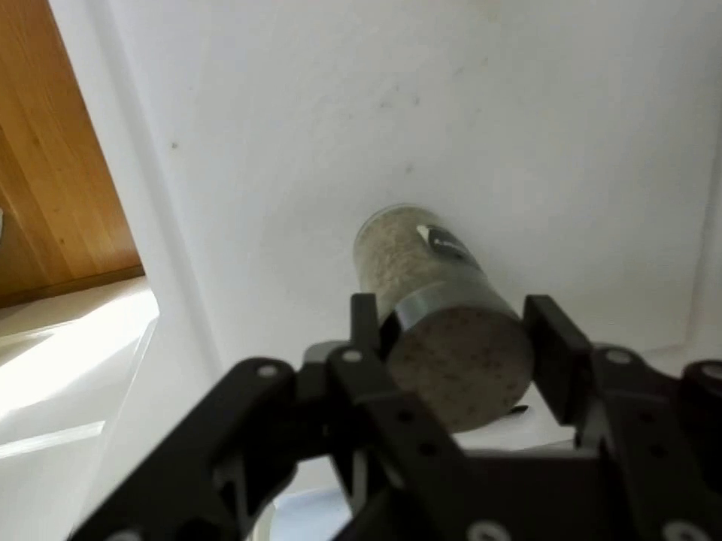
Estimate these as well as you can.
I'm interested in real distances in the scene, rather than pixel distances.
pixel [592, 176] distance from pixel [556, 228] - 2.8cm
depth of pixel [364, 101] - 22.5cm
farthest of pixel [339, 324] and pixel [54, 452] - pixel [54, 452]
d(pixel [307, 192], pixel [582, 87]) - 12.4cm
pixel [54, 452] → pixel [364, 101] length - 78.6cm
